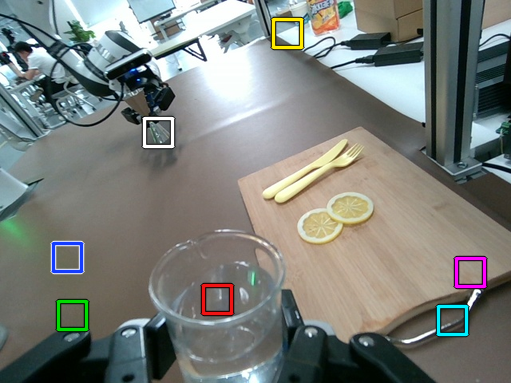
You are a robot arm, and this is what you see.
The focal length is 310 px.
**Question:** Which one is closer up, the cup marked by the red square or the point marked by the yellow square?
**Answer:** The cup marked by the red square and the point marked by the yellow square differ in depth, and the closer of them is the cup marked by the red square.

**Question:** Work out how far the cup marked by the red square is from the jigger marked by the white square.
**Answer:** The cup marked by the red square and the jigger marked by the white square are 70.4 centimetres apart.

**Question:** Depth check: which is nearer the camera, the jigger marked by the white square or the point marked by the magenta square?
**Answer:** From the camera's viewpoint, the closer of the jigger marked by the white square and the point marked by the magenta square is the point marked by the magenta square.

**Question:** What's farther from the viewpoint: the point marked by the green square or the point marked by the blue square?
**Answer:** Between the point marked by the green square and the point marked by the blue square, the object deeper in the scene is the point marked by the blue square.

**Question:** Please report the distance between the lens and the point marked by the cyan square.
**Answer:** The point marked by the cyan square is at a depth of 27.7 centimetres.

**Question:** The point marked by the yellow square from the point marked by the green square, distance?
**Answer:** The vector from the point marked by the yellow square to the point marked by the green square has a length of 129.0 centimetres.

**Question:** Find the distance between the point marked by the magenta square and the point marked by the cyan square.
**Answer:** The point marked by the magenta square and the point marked by the cyan square sit about 4.9 centimetres from each other.

